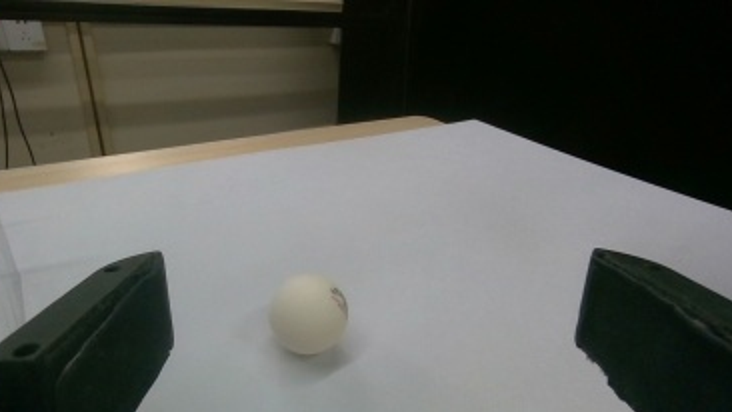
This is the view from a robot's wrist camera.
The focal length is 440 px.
Quick check: width of the ball located at (x=307, y=313)? (in mm) A rough figure will do.
Approx. 38 mm.

what depth is the ball located at (x=307, y=313) at
(in mm) A rough figure will do.
Approx. 204 mm.

